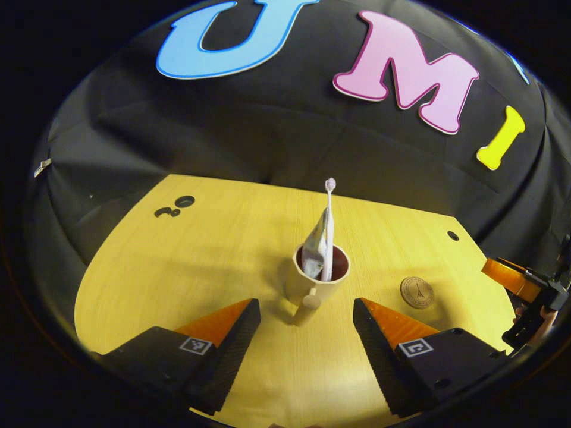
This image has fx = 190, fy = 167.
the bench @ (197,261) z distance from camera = 31.0 cm
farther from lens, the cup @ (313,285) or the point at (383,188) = The point at (383,188)
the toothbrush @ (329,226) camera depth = 21.0 cm
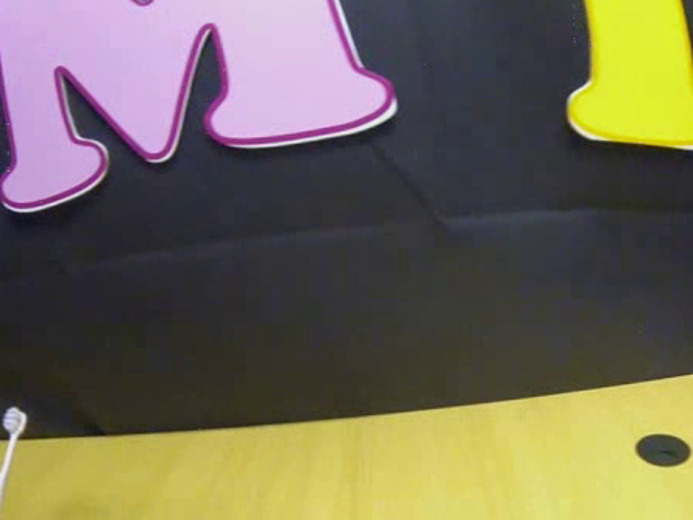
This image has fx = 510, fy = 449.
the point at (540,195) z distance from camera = 41.9 cm
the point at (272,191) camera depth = 41.9 cm
